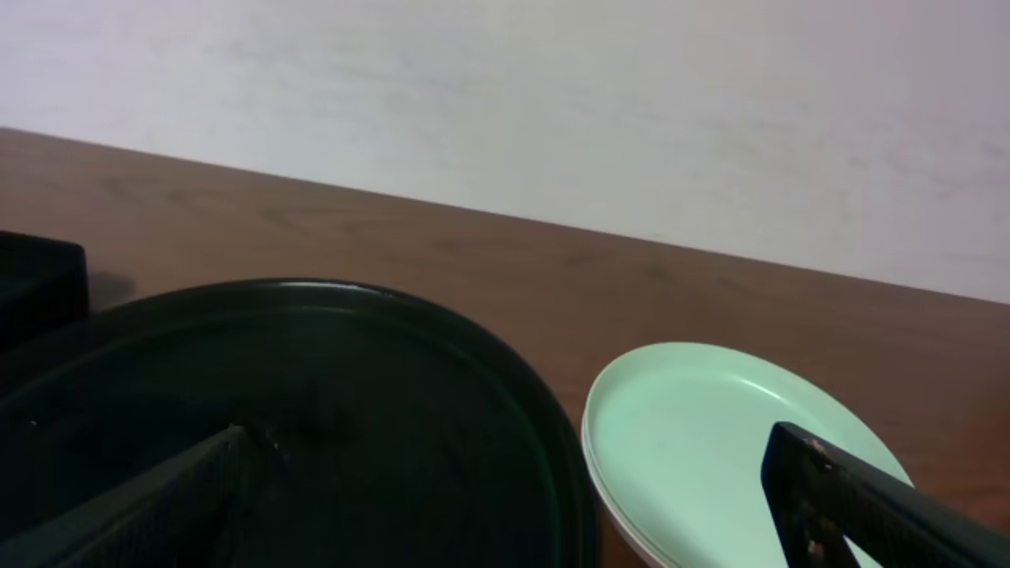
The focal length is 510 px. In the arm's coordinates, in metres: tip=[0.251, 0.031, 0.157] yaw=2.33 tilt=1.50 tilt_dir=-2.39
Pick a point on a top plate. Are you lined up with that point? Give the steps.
Top plate: at (717, 442)
Going straight down, the gripper lands: below the picture
Error right in the picture ≈ 0.151 m
Error up in the picture ≈ 0.167 m
Picture right, in the arm's axes = (cos(yaw), sin(yaw)) = (cos(2.33), sin(2.33)) = (-0.688, 0.725)
Picture up, in the arm's axes = (-sin(yaw), cos(yaw)) = (-0.725, -0.688)
Move = error right · picture right + error up · picture up = 0.151 · (-0.688, 0.725) + 0.167 · (-0.725, -0.688) = (-0.225, -0.005) m
Goal = tip + move = (0.251, 0.031) + (-0.225, -0.005) = (0.026, 0.026) m
Distance to move = √((-0.225)² + (-0.005)²) = 0.225 m
Lined up (within 0.02 m)? 0.225 ≥ 0.02, so no
